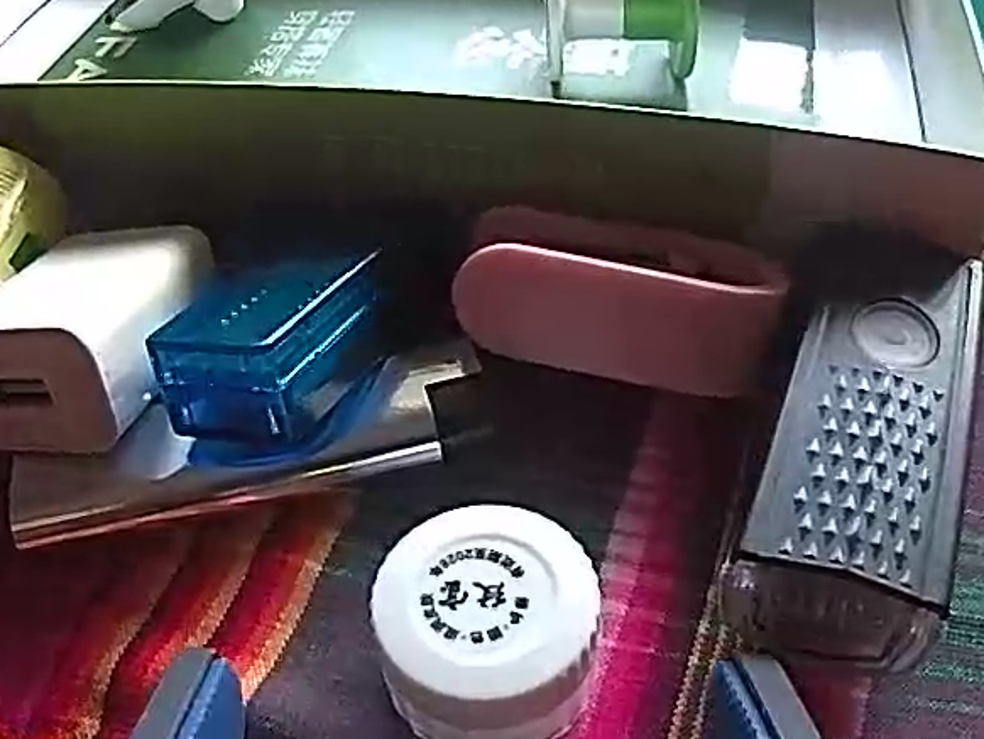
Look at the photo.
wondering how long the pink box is Approximately 45 millimeters
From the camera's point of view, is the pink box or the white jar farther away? The pink box
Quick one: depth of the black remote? Approximately 123 millimeters
